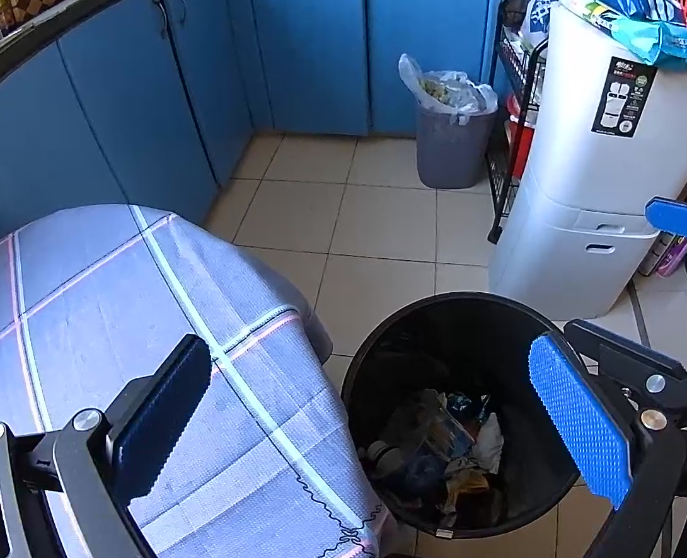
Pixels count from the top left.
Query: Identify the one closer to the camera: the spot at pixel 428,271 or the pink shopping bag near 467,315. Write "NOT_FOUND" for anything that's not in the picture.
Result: NOT_FOUND
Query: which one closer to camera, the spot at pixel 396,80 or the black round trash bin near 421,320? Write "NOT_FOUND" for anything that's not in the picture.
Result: black round trash bin near 421,320
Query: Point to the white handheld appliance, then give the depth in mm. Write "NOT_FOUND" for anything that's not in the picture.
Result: NOT_FOUND
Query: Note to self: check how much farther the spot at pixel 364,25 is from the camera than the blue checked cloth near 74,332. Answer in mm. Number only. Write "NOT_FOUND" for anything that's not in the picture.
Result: 735
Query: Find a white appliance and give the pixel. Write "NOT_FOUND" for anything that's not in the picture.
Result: 610,156
